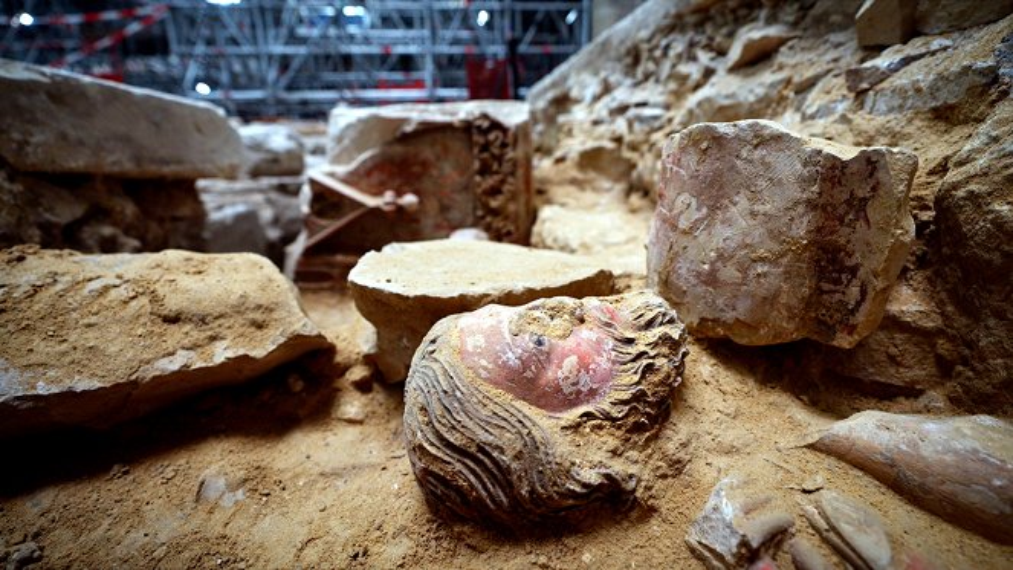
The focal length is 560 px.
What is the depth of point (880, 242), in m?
0.55
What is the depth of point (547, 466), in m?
0.49
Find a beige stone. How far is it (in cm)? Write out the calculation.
Position in the image: (456, 286)
Edge pixels: (358, 304), (611, 274)
Span in pixels = sqrt((611 - 358)^2 + (304 - 274)^2) = 255 px
True span ≈ 34.4 cm
Depth = focal length * true span / span in pixels = 560 * 34.4 / 255 = 75.5 cm
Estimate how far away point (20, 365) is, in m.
0.60
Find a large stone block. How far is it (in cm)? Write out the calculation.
Position in the image: (779, 234)
Edge pixels: (654, 225), (908, 240)
Span in pixels = sqrt((908 - 654)^2 + (240 - 225)^2) = 254 px
True span ≈ 27.0 cm
Depth = focal length * true span / span in pixels = 560 * 27.0 / 254 = 59.5 cm
